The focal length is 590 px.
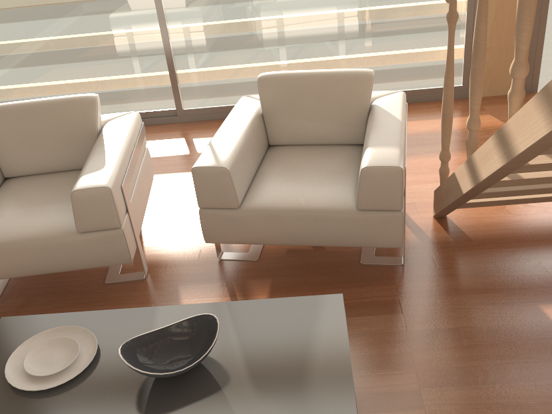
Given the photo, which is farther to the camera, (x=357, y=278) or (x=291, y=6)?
(x=291, y=6)

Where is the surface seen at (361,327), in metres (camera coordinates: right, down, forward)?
(0.35, 0.49, 2.38)

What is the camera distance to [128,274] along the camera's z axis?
286cm

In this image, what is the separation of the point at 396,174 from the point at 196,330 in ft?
3.25

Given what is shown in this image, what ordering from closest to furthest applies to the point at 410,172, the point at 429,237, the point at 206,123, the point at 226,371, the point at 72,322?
the point at 226,371 < the point at 72,322 < the point at 429,237 < the point at 410,172 < the point at 206,123

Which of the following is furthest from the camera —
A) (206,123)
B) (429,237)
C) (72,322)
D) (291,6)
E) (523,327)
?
(206,123)

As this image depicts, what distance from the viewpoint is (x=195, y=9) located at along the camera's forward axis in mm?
4139

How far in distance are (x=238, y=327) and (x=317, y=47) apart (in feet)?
9.06

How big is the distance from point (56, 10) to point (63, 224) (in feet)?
7.42

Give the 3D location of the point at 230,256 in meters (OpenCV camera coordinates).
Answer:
(-0.23, 0.24, 2.91)

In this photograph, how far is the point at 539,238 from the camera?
278 cm

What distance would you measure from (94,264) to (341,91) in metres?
1.40

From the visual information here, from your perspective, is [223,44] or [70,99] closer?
[70,99]

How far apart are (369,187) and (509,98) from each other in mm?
722

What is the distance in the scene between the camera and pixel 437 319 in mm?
2366

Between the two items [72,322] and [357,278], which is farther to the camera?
[357,278]

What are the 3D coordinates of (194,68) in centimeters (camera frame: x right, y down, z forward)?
(-59, -101, 435)

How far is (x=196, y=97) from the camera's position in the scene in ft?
14.6

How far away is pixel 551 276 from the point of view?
8.29 ft

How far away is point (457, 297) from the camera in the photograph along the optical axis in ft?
8.11

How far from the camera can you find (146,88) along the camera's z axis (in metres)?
4.46

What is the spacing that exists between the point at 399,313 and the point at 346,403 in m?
0.82

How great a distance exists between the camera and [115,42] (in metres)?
4.29
